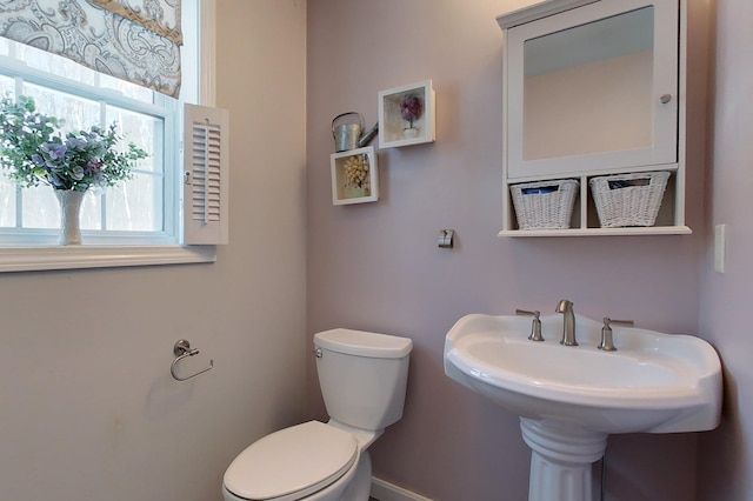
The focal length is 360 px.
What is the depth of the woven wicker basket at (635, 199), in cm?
106.2
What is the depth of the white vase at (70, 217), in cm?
105.2
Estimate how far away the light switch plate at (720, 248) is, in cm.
89.6
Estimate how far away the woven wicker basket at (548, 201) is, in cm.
117.3
